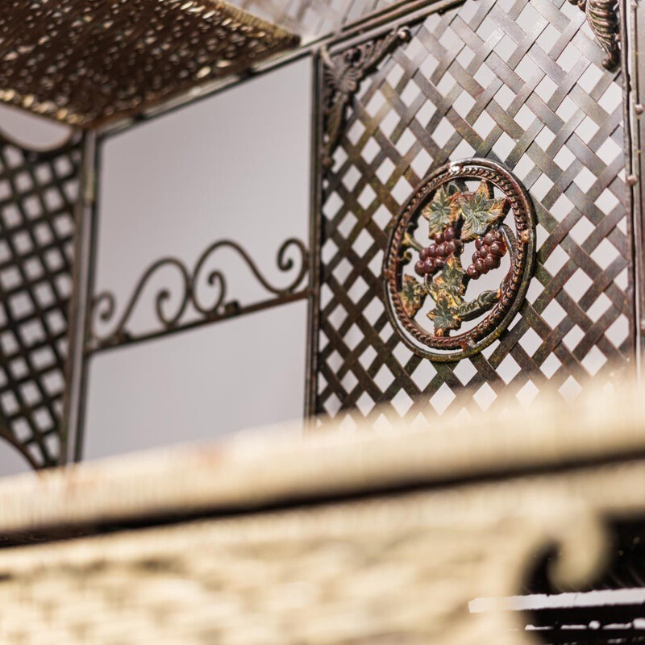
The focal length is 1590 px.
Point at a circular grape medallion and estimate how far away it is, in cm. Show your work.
Position in the image: (460, 259)
Endpoints: (431, 359), (488, 160)
Size in the image = √((488 - 431)² + (359 - 160)²) = 207 px
Actual size ≈ 21.5 cm
Depth = focal length × actual size / size in the image = 1590 × 21.5 / 207 = 165.1 cm
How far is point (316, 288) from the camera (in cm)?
184.0
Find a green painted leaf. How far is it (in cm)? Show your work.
Position in the image: (479, 210)
Endpoints: (461, 239), (492, 187)
Size in the image = √((492 - 461)² + (239 - 187)²) = 61 px
Actual size ≈ 6.2 cm
Depth = focal length × actual size / size in the image = 1590 × 6.2 / 61 = 161.6 cm
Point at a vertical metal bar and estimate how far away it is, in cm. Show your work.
Position in the image: (314, 242)
Endpoints: (308, 416), (318, 52)
Size in the image = √((318 - 308)² + (416 - 52)²) = 364 px
Actual size ≈ 42.2 cm
Depth = focal length × actual size / size in the image = 1590 × 42.2 / 364 = 184.3 cm
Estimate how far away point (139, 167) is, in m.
2.29
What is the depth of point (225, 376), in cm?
209.2
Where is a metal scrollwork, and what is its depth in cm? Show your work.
Position in the image: (193, 297)
Endpoints: (91, 325), (307, 260)
Size in the image = √((307 - 91)² + (325 - 260)²) = 226 px
Actual size ≈ 29.5 cm
Depth = focal length × actual size / size in the image = 1590 × 29.5 / 226 = 207.5 cm
